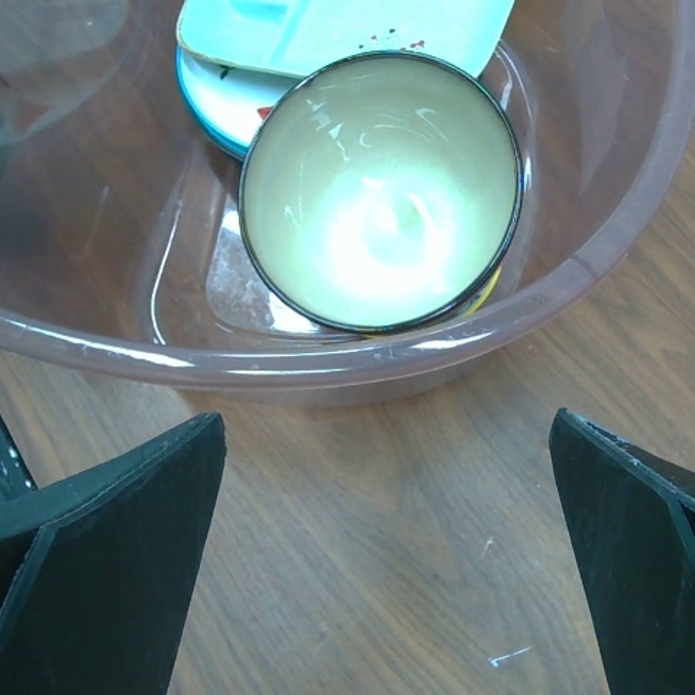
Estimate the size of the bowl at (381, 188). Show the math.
Actual span ≈ 12.8 cm
Edge pixels: (336, 327), (426, 57)
Span in the image = √((426 - 336)² + (327 - 57)²) = 285 px
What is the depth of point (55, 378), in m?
0.369
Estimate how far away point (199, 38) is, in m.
0.377
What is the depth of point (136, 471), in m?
0.101
